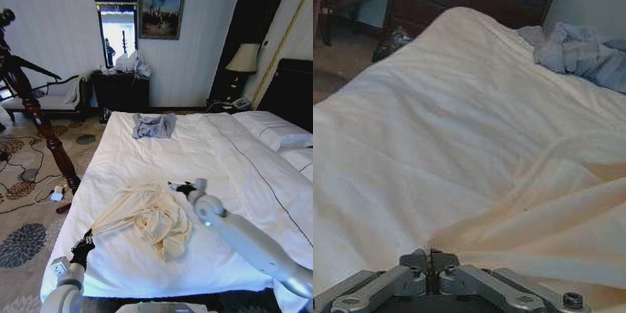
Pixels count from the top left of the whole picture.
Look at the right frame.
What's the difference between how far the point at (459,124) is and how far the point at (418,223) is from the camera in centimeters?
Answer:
The camera's distance to the point at (459,124) is greater than its distance to the point at (418,223) by 21 centimetres.
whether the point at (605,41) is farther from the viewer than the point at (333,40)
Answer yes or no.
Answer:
No
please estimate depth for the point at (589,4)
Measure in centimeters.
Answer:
The point at (589,4) is at a depth of 342 centimetres.
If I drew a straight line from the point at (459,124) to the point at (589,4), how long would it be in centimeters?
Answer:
In the real scene, the point at (459,124) and the point at (589,4) are separated by 325 centimetres, point to point.
